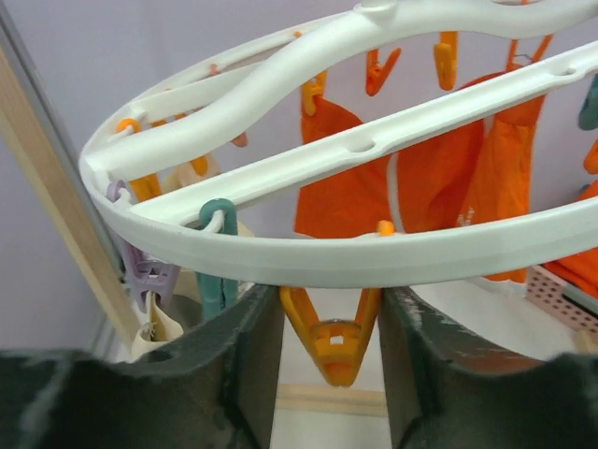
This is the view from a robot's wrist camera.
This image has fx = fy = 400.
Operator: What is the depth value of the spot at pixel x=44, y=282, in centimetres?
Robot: Approximately 58.0 centimetres.
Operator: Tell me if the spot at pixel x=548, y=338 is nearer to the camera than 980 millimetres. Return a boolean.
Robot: true
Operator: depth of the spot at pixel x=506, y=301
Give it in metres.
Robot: About 0.635 metres from the camera.
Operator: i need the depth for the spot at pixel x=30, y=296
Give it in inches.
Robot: The spot at pixel x=30, y=296 sits about 21.7 inches away.
